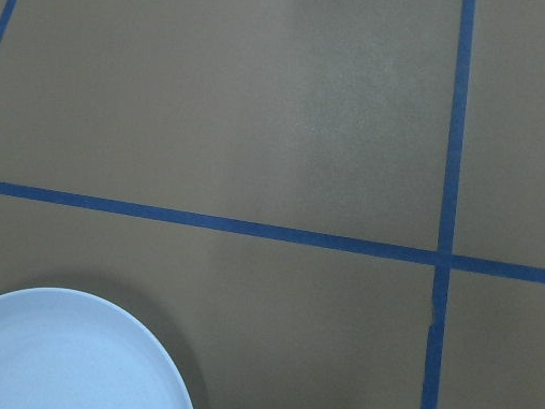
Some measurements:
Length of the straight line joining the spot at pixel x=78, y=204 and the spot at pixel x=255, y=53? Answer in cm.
18.7

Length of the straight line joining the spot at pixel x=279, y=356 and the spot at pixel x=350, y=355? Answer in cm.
4.8

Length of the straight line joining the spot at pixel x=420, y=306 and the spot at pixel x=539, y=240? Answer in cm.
9.3

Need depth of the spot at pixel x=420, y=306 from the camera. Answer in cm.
34.4

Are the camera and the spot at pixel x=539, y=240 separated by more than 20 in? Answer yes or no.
no

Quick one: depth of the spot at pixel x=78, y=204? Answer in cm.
38.3

